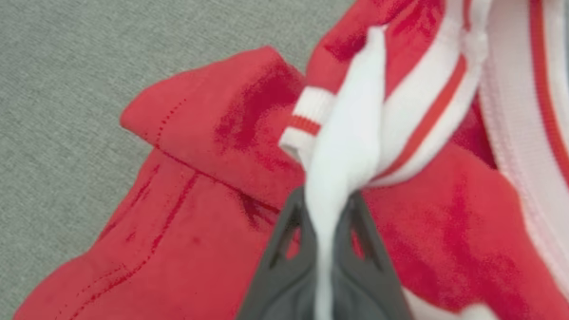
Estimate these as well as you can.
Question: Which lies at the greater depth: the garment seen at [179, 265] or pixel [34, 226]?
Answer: Pixel [34, 226] is further away.

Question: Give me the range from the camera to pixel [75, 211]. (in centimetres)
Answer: I'd estimate 21.1 centimetres.

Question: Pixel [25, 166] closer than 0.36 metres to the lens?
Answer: yes

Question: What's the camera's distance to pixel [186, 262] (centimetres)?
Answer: 17.8 centimetres from the camera.

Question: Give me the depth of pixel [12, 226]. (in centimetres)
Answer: The camera is 21.5 centimetres from pixel [12, 226].

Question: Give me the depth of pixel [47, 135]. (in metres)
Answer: The camera is 0.230 metres from pixel [47, 135].

